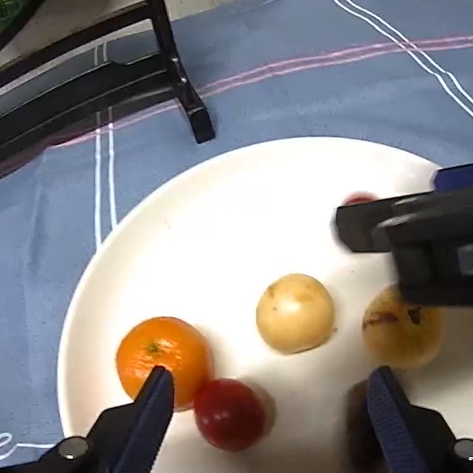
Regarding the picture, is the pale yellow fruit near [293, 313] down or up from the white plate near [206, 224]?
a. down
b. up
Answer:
a.
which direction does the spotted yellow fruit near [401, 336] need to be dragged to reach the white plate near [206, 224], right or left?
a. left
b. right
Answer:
a.
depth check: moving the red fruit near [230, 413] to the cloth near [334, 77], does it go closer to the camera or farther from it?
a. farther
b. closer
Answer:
a.
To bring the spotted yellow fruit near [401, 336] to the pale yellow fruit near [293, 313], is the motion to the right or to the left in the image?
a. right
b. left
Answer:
b.
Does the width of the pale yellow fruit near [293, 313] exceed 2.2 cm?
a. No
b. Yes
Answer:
b.
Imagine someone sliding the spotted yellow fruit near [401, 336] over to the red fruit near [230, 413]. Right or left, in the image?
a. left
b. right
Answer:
a.
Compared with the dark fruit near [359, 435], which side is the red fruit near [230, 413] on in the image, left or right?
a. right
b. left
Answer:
b.
